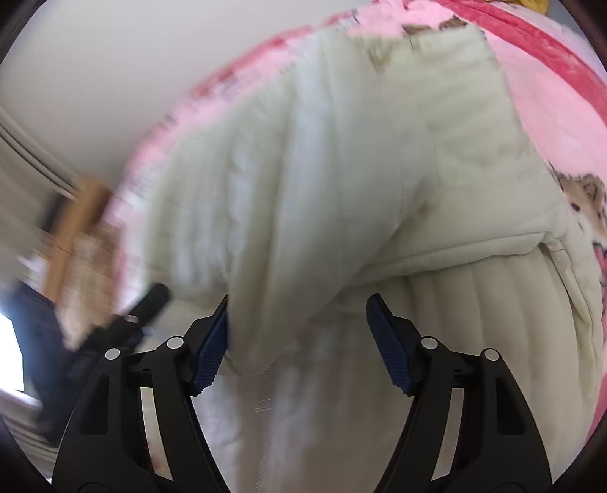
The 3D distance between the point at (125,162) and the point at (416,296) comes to 209.1 cm.
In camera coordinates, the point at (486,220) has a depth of 9.3 cm.
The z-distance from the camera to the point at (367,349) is 11.8 cm.
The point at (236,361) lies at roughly 10.1 cm from the camera.
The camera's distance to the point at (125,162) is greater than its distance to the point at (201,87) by 58.8 cm.
